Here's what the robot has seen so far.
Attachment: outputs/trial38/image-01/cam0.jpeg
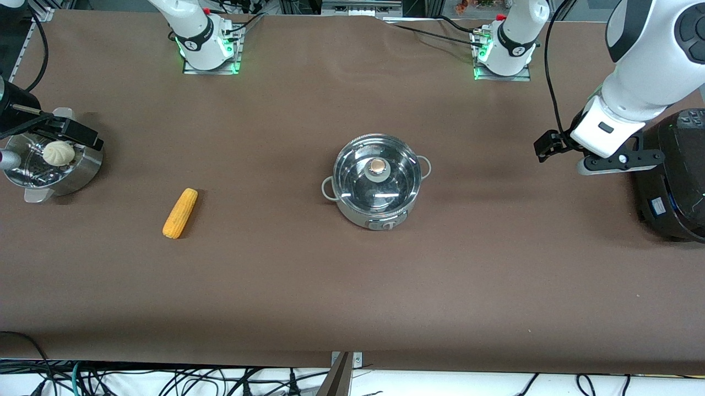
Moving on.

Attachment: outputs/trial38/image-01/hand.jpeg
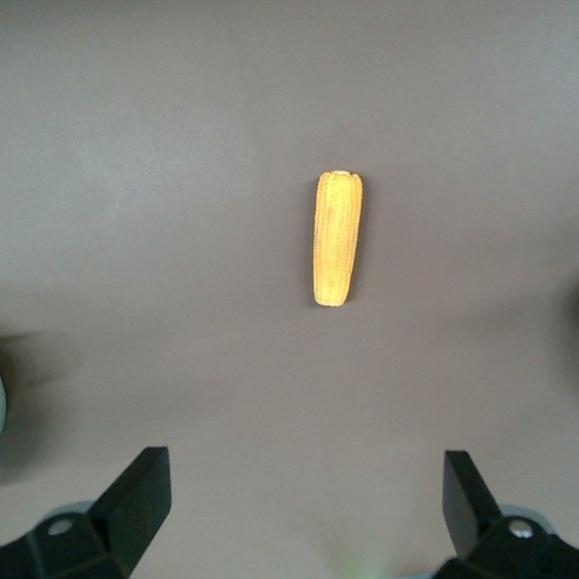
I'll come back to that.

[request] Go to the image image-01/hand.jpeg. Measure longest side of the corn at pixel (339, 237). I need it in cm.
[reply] Around 15.5 cm
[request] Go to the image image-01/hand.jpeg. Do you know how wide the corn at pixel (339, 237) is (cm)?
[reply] Around 4.9 cm
